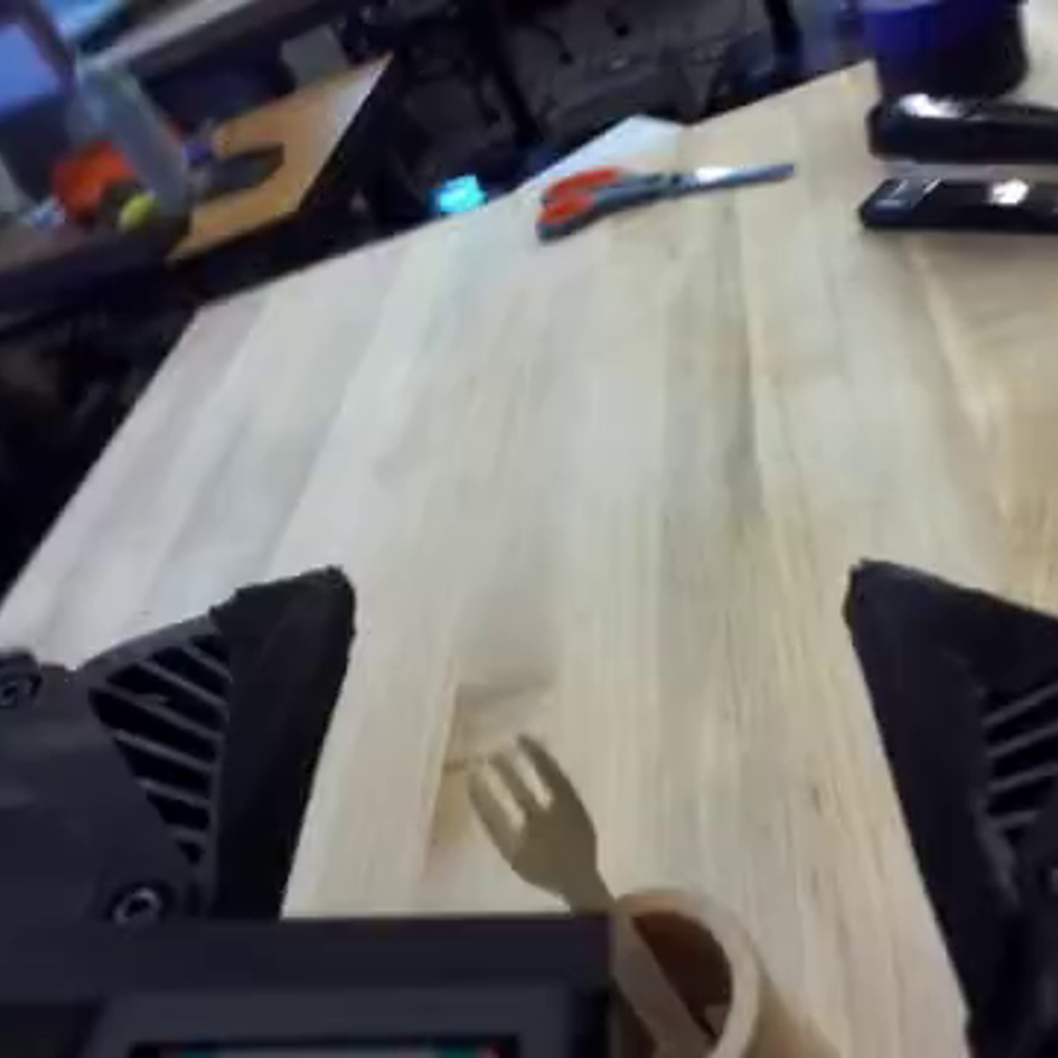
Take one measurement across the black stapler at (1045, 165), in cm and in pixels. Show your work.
Physical span ≈ 5.8 cm
Endpoints: (1043, 233), (1048, 110)
Apparent span = sqrt((1048 - 1043)^2 + (233 - 110)^2) = 123 px
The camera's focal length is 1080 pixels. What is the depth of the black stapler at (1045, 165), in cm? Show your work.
Distance = focal length * physical span / apparent span = 1080 * 5.8 / 123 = 50.9 cm
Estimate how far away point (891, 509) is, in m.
0.434
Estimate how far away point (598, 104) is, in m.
2.486
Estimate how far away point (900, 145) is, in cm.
56.9
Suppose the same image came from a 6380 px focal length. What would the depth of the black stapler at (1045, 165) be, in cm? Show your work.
Distance = focal length * physical span / apparent span = 6380 * 5.8 / 123 = 300.8 cm
